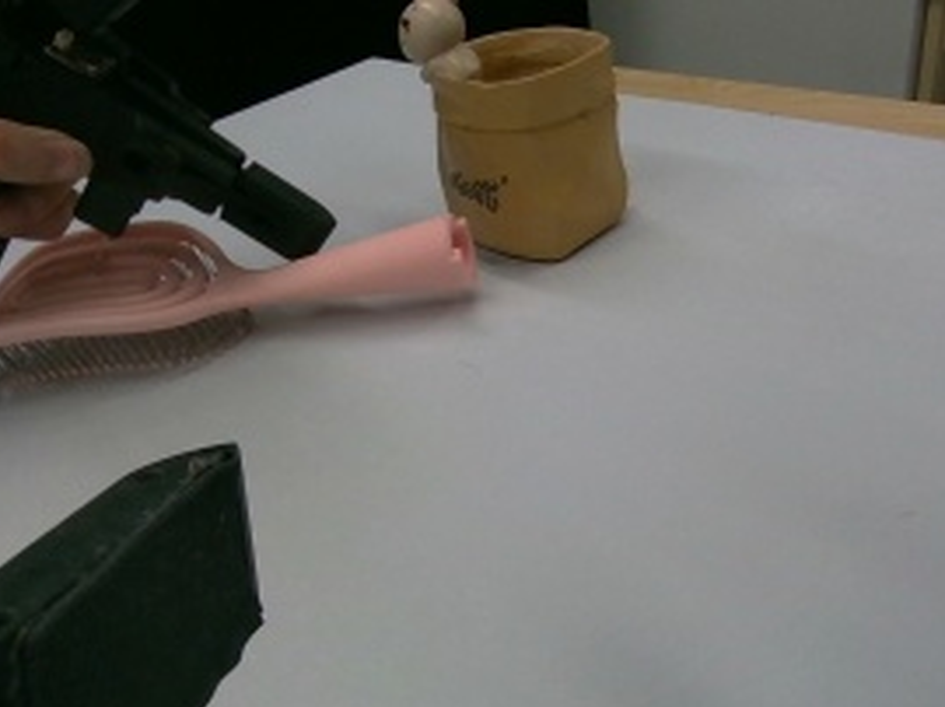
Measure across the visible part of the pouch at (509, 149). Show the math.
True span ≈ 7.8 cm
Edges: (437, 162), (616, 130)
Span in the image = √((616 - 437)² + (162 - 130)²) = 182 px
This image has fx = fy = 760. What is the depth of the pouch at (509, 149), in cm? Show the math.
Depth = focal length × true span / span in the image = 760 × 7.8 / 182 = 32.6 cm
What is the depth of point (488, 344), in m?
0.288
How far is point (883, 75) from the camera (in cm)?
135.6
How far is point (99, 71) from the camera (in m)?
0.265
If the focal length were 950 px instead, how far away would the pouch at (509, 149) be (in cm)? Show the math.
Depth = focal length × true span / span in the image = 950 × 7.8 / 182 = 40.7 cm
